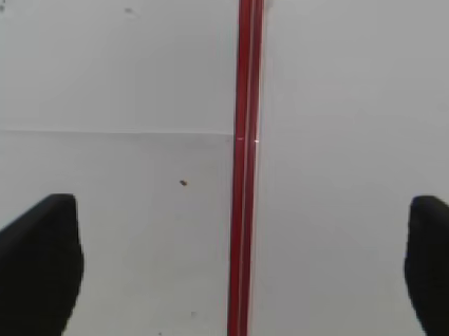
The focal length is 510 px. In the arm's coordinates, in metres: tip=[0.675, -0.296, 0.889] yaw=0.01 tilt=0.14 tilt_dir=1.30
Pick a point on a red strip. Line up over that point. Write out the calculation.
Red strip: pixel (248, 118)
Where the gripper would land: (232, 103)
Offset right in the image ≈ 0.008 m
Offset up in the image ≈ -0.008 m
Image right, in the arm's axes = (cos(yaw), sin(yaw)) = (cos(0.01), sin(0.01)) = (1.000, 0.010)
Image up, in the arm's axes = (-sin(yaw), cos(yaw)) = (-0.010, 1.000)
Move = offset right * image right + offset up * image up = 0.008 * (1.000, 0.010) + (-0.008) * (-0.010, 1.000) = (0.008, -0.008) m
Goal = tip + move = (0.675, -0.296) + (0.008, -0.008) = (0.683, -0.304) m
Distance to move = sqrt(0.008^2 + (-0.008)^2) = 0.011 m
Already lined up (within 0.02 m)? 0.011 < 0.02, so yes
